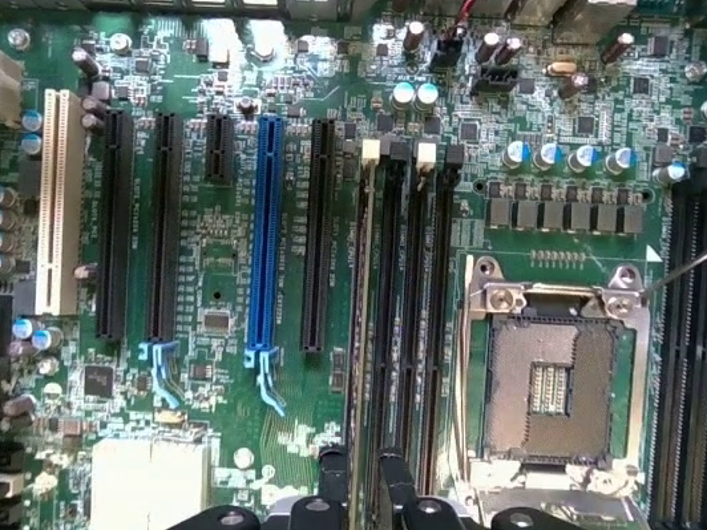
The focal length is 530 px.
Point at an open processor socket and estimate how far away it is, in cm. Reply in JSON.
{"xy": [548, 391], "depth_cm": 20.8}
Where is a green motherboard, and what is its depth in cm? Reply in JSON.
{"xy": [211, 258], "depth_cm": 21.1}
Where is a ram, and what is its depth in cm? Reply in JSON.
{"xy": [360, 336], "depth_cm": 20.7}
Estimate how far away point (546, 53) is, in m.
0.206
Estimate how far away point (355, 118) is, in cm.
20.8
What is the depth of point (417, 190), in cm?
20.4
